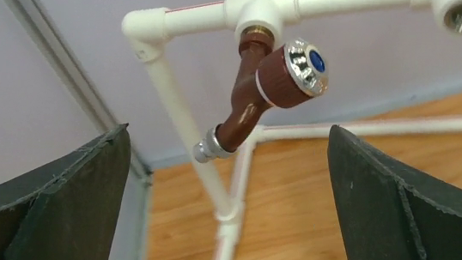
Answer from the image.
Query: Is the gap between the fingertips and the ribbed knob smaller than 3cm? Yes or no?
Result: No.
